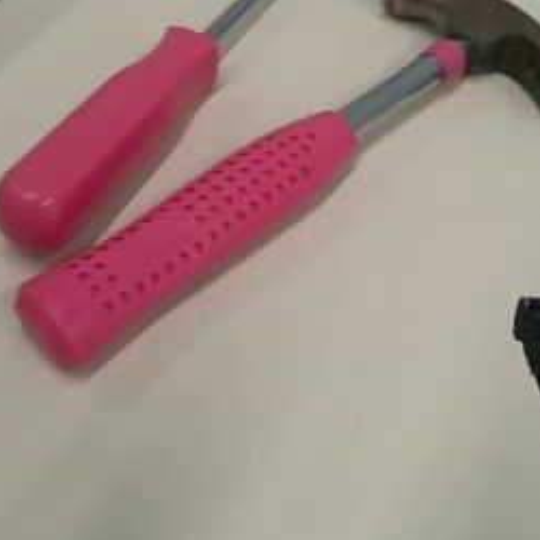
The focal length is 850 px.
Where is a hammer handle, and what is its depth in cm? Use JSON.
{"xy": [81, 305], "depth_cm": 18.6}
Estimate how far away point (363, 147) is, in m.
0.225
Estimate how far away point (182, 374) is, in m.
0.184
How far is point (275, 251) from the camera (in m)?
0.204
